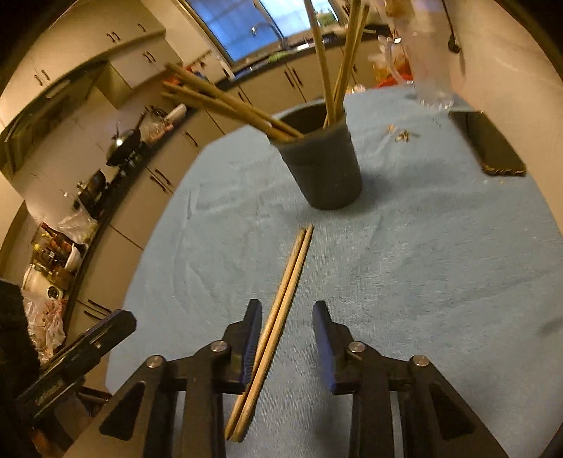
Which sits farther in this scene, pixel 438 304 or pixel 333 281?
pixel 333 281

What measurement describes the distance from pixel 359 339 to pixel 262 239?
161 millimetres

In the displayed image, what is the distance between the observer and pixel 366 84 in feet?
3.24

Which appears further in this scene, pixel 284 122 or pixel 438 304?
pixel 284 122

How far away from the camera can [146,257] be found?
0.39m

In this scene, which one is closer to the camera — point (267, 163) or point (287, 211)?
point (287, 211)

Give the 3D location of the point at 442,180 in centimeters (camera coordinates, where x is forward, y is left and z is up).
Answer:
(19.1, -17.8, 7.8)

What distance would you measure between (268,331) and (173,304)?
0.547 feet

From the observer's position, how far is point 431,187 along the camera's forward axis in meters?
0.19

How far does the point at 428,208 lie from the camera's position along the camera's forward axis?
0.18 meters

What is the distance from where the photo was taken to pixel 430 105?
0.26 m

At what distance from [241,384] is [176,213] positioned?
16.89 inches

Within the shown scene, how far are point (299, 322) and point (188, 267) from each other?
197mm

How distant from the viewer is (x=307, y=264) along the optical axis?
0.22 meters

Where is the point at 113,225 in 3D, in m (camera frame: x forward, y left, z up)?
(0.782, 0.814, 0.112)

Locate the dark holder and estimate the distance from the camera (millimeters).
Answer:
[324,166], 189 millimeters

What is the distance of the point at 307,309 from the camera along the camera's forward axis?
19.0cm

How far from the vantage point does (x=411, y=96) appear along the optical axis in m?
0.30
